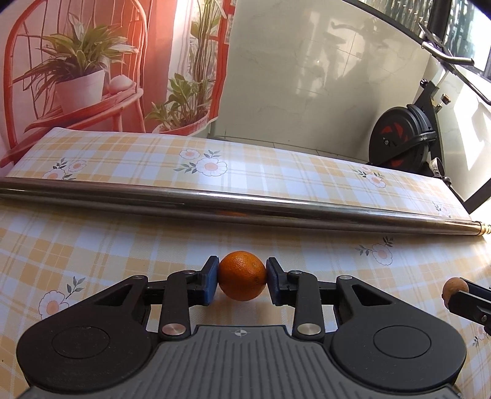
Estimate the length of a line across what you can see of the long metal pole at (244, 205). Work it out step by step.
Real size ≈ 2.7 cm
Opposite edges: (243, 223), (246, 194)
Size in the image = sqrt((246 - 243)^2 + (223 - 194)^2) = 29 px
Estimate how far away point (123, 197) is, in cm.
19.0
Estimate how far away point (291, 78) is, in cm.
108.9
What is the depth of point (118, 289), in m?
0.081
